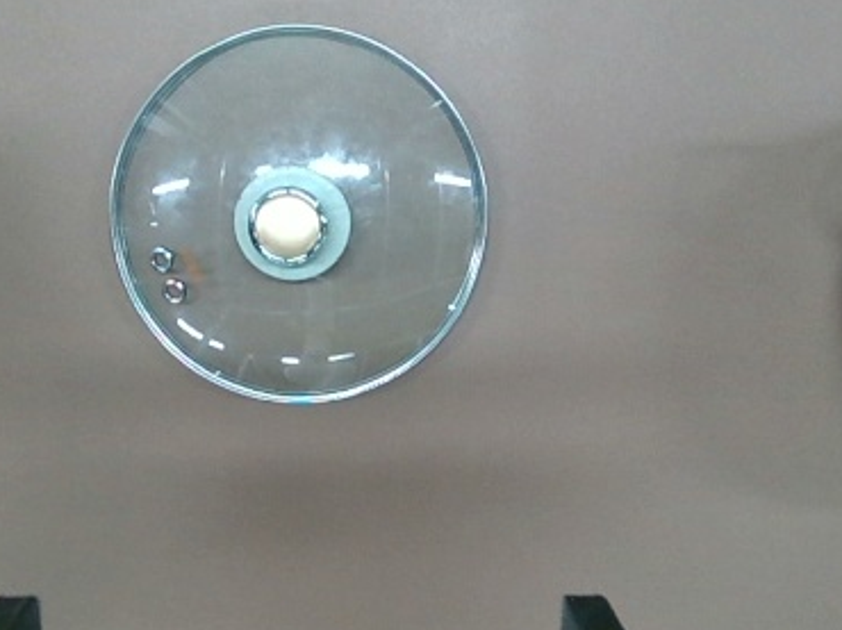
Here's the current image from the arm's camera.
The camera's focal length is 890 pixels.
Edge to edge, the lid at column 299, row 214 spans 9 inches.
